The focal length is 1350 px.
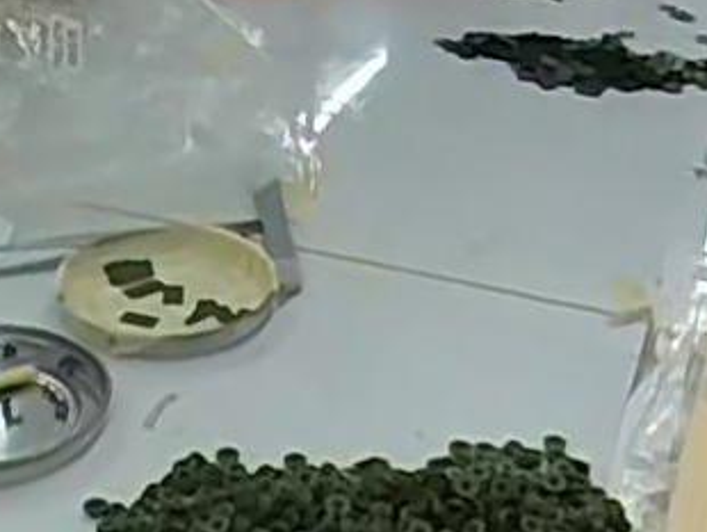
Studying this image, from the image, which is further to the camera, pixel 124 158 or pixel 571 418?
pixel 124 158

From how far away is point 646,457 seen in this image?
438 mm

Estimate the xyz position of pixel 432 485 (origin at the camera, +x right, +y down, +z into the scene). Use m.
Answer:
(0.022, 0.062, 0.389)

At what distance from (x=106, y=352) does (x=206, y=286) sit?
0.210 ft

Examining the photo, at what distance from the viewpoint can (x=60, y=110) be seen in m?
0.57

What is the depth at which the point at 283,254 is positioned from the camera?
1.762ft

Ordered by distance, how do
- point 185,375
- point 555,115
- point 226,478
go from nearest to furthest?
point 226,478, point 185,375, point 555,115

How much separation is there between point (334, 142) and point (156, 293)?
0.37m

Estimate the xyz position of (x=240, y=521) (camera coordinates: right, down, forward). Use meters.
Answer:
(-0.031, 0.071, 0.376)

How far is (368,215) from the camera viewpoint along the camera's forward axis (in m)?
0.89

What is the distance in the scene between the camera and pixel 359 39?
0.88 m

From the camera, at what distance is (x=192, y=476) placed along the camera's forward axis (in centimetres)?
41.0

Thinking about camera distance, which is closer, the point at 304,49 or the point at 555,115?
the point at 555,115

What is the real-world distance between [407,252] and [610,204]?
148 mm

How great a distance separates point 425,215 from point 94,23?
33.1cm

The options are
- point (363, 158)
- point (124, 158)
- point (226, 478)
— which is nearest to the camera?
point (226, 478)

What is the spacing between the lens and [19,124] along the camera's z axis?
0.56 m

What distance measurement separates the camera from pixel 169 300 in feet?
1.67

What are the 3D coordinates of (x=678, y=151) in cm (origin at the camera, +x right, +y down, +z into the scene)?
(18.4, -6.5, 76.6)

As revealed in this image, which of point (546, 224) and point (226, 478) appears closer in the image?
point (226, 478)

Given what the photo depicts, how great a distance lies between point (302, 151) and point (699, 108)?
247 millimetres

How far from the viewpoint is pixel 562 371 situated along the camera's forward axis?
0.50 m

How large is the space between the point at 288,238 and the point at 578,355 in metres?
0.13
